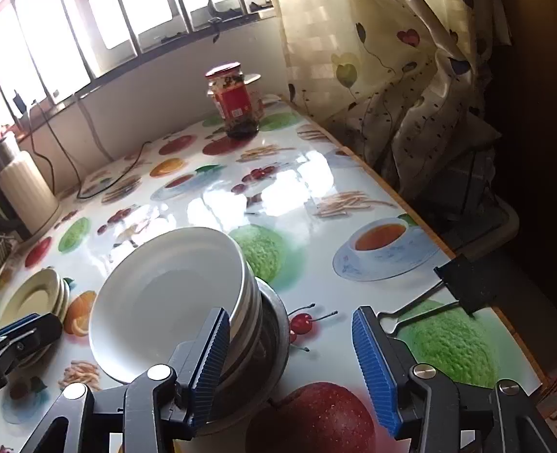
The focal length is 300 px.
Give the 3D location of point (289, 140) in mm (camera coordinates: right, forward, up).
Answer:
(17, 464, 137)

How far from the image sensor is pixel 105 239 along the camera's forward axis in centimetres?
40.3

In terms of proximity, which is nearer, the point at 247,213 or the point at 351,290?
the point at 351,290

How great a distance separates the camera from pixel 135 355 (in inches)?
5.92

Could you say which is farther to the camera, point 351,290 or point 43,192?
point 43,192

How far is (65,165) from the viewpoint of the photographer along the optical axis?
66.7 centimetres

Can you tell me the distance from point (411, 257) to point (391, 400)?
19.0 centimetres

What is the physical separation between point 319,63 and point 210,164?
0.311 meters

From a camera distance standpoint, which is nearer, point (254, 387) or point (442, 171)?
point (254, 387)

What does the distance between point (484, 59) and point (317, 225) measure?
77.7 centimetres

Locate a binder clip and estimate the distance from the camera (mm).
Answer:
[459,290], 197 mm

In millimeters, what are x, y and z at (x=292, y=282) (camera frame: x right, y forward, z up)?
(12, 254, -48)

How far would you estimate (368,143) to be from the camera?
1.869 feet

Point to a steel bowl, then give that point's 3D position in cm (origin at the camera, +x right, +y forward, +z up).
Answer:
(272, 334), at (-0.4, 17.5, -6.6)

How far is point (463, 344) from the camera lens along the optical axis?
0.166m

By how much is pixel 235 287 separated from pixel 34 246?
59.5cm

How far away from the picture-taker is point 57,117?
0.600 m

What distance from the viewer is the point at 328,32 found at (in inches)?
19.19

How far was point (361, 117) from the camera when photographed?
0.563 meters

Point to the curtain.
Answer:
(386, 52)
